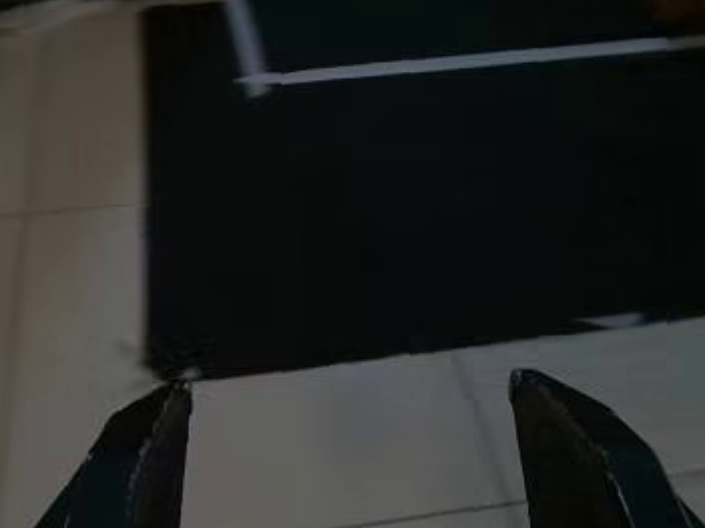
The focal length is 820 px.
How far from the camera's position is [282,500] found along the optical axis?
83.3cm

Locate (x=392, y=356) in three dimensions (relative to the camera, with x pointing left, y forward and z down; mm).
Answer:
(-46, 956, 108)

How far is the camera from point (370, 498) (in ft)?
2.754

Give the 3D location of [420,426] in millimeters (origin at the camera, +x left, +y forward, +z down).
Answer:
(-74, 896, 177)

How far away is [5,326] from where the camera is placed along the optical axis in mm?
967

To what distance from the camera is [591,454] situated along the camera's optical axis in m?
0.085

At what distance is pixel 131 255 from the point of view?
1.051 meters

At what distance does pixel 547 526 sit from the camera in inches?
3.68

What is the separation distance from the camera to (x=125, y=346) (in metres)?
0.952

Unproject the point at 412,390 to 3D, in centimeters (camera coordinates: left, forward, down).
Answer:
(-6.7, 92.5, 14.2)

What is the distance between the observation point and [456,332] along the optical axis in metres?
0.983

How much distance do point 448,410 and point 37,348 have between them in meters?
0.483

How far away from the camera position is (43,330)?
96.4cm
